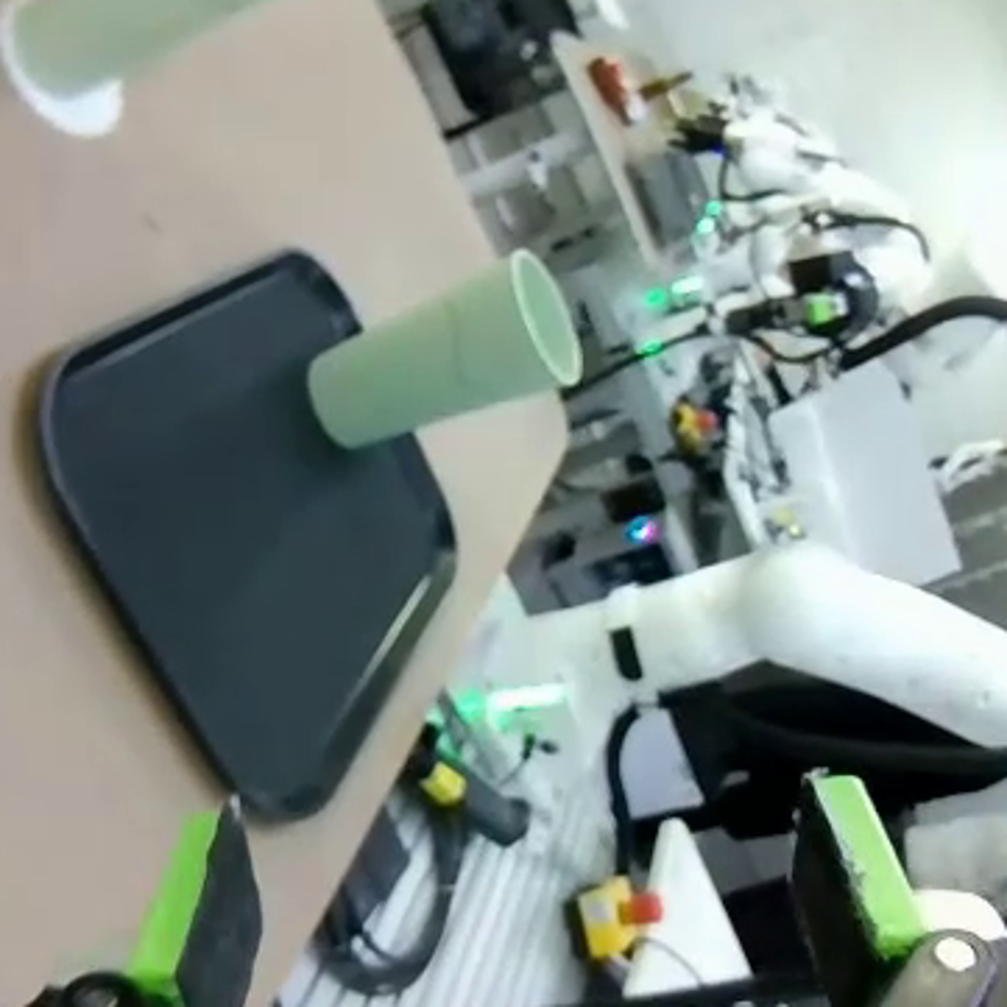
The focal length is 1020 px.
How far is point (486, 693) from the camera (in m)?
1.034
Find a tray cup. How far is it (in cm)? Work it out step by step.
Pixel: (453, 358)
Edge pixels: (309, 389), (571, 311)
Size in the image = √((571 − 309)² + (389 − 311)²) = 273 px
True size ≈ 17.6 cm
Distance from the camera = focal length × true size / size in the image = 1020 × 17.6 / 273 = 65.8 cm
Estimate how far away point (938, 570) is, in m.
2.173
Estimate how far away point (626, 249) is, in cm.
261.0
